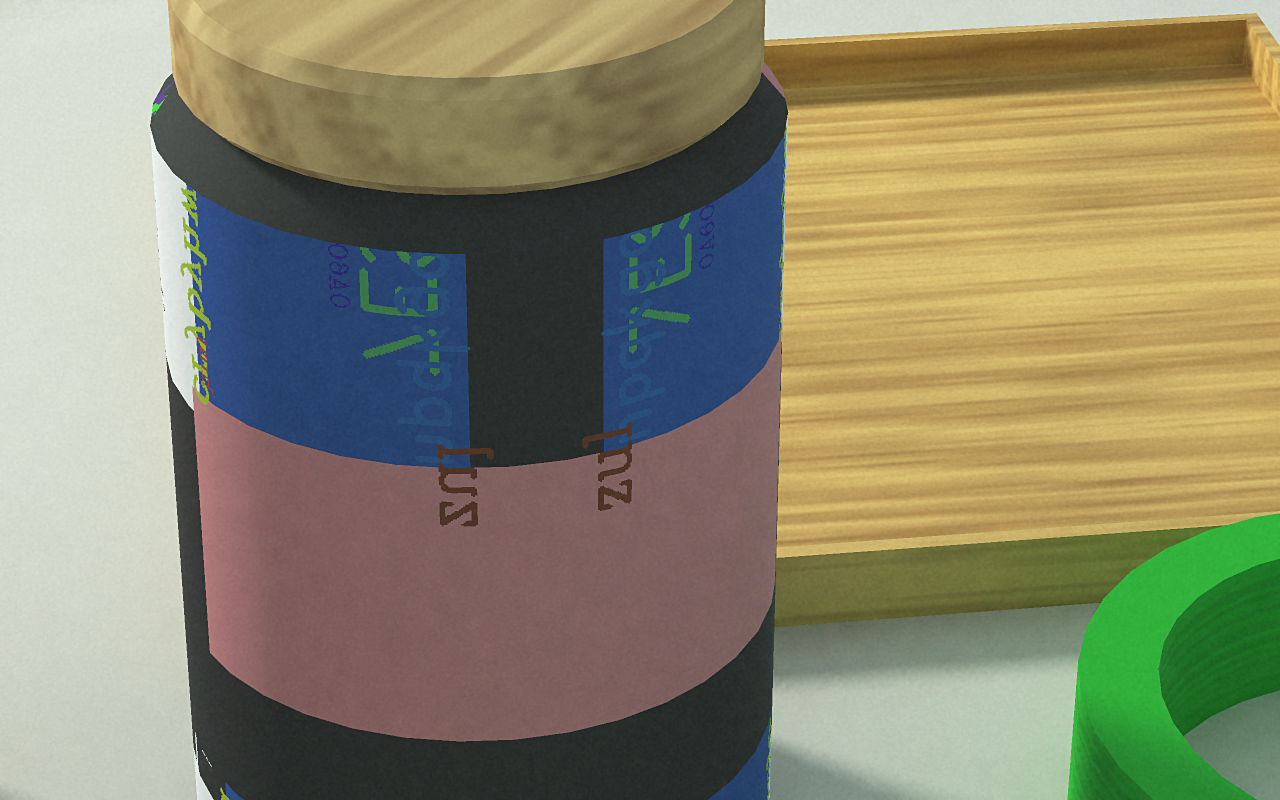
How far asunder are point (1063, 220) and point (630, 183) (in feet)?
0.83

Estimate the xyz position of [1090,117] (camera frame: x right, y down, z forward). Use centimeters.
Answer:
(8.8, -5.5, 70.4)

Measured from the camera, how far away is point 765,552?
471 mm

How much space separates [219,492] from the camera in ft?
1.48

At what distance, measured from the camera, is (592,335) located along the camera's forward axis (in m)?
0.43

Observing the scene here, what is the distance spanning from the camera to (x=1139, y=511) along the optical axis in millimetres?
576

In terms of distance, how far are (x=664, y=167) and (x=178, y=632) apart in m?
0.16

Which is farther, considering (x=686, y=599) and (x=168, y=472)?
(x=168, y=472)

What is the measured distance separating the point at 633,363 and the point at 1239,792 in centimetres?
10.7

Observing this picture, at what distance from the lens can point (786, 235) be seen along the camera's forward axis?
659 mm

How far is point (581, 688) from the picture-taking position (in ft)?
1.48

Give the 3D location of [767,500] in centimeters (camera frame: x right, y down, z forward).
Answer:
(1.7, 1.3, 46.7)

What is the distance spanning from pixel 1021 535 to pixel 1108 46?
0.639 feet

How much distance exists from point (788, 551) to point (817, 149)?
16.0 centimetres

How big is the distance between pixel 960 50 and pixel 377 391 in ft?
1.02

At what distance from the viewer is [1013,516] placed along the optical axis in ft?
1.89

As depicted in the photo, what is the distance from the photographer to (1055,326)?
629 millimetres

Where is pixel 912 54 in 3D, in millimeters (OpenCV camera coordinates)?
(54, -69, 715)

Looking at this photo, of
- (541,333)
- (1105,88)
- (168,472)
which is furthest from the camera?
(1105,88)

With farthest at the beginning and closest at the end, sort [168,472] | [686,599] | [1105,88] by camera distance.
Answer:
[1105,88]
[168,472]
[686,599]

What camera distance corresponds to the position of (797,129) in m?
0.70
